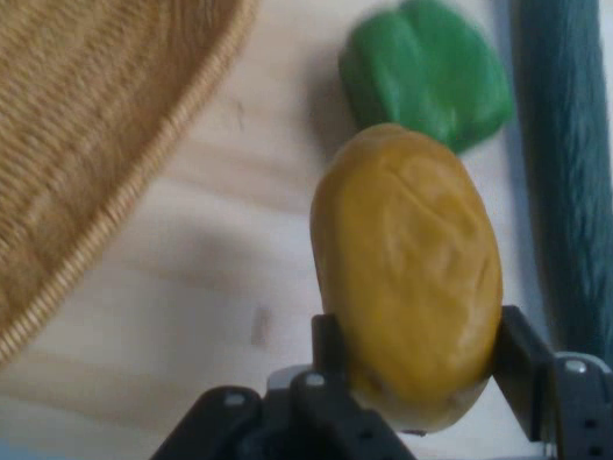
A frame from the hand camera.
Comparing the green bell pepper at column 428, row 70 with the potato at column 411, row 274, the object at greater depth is the green bell pepper.
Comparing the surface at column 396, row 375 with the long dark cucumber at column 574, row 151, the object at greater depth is the long dark cucumber at column 574, row 151.
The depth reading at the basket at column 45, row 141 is 33.7cm.
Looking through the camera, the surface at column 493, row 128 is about 33.5cm away.
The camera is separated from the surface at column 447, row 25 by 33.3cm.
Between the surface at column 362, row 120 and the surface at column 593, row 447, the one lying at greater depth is the surface at column 362, row 120.
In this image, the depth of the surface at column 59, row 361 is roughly 32.3cm.
